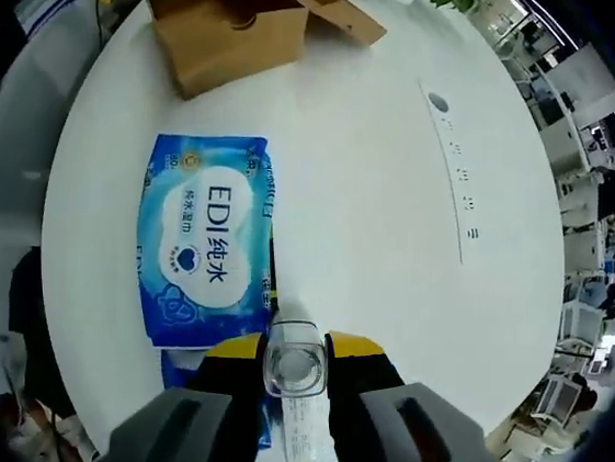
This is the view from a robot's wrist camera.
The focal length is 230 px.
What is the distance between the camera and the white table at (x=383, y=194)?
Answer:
~9.4 inches
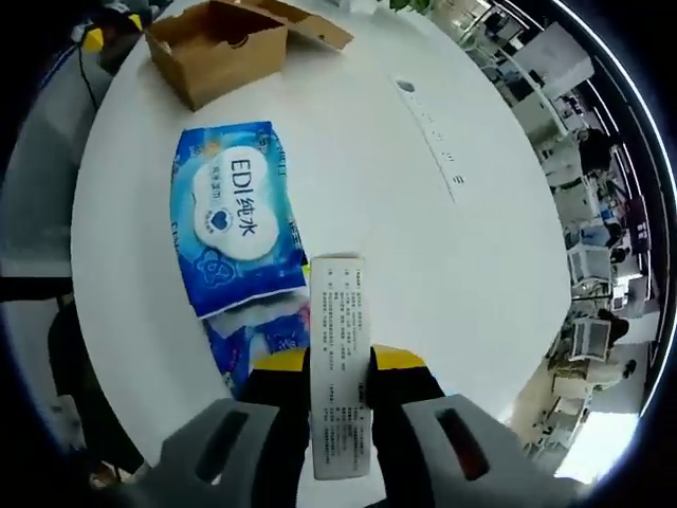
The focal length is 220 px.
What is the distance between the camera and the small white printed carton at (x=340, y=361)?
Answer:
~3.5 inches
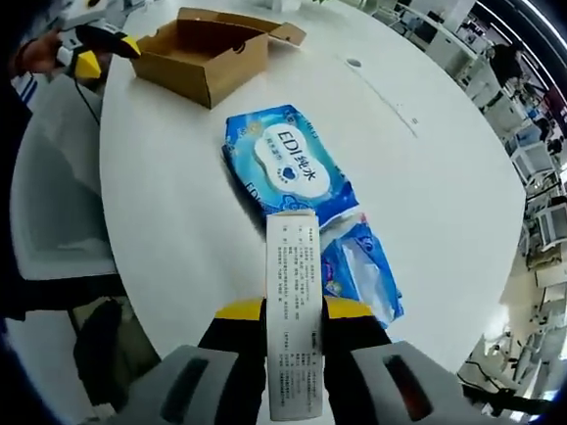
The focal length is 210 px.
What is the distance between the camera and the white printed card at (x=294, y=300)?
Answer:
~3.6 inches
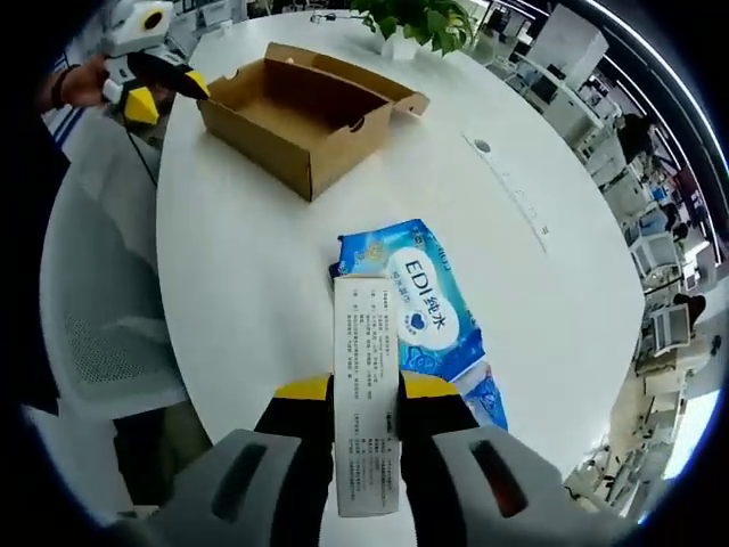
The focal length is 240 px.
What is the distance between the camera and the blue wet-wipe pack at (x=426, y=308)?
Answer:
~8.8 inches
